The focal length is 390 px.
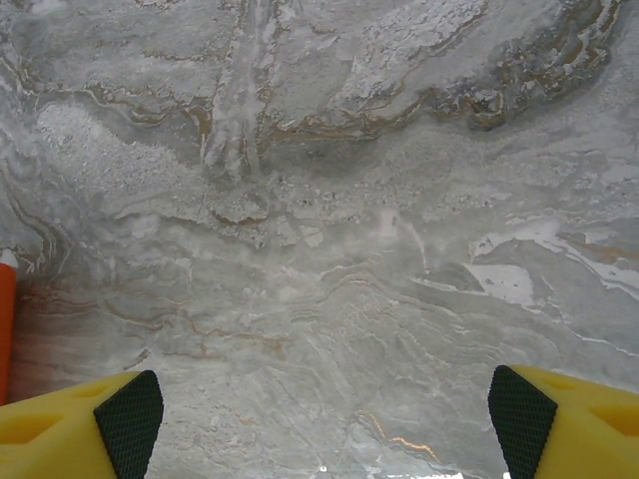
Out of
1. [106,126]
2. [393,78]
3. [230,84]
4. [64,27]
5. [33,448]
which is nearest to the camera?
[33,448]

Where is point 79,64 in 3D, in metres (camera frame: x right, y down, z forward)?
(-0.197, -0.143, 0.315)

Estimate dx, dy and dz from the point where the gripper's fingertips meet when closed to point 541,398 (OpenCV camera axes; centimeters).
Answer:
(4.1, -0.5, -2.0)

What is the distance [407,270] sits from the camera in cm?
22.1

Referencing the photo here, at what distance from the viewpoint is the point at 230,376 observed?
0.244 metres

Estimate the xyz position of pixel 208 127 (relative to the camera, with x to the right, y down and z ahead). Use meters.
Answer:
(-0.079, -0.079, 0.271)

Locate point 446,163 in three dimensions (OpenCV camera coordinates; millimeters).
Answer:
(72, -44, 222)

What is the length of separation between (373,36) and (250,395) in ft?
0.778

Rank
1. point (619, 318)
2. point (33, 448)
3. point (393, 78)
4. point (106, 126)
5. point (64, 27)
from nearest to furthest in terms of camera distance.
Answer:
point (33, 448) → point (619, 318) → point (393, 78) → point (106, 126) → point (64, 27)

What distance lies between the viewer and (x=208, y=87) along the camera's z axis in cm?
27.6

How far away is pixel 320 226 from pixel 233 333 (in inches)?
3.47

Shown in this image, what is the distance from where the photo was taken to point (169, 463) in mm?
248

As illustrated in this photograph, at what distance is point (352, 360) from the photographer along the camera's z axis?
0.224 meters

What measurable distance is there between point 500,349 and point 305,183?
5.75 inches

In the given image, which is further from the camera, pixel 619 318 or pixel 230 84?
pixel 230 84

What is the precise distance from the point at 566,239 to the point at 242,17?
0.832 ft

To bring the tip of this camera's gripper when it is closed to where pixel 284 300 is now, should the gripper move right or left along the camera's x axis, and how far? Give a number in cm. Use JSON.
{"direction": "left", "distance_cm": 2.4}

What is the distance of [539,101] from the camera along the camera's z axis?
0.697 feet

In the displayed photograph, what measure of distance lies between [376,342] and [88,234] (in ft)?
0.742

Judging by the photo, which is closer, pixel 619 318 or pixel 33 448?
pixel 33 448

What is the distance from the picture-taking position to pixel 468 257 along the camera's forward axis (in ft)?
0.698

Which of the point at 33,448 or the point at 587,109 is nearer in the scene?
the point at 33,448

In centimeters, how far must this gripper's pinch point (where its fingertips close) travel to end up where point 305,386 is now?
14.6

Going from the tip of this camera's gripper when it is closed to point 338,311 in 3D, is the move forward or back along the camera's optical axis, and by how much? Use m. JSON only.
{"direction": "forward", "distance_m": 0.136}

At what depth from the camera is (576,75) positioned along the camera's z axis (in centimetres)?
20.9

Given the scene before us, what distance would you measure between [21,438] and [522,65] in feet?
0.855

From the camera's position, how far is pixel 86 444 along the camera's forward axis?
6.7 centimetres
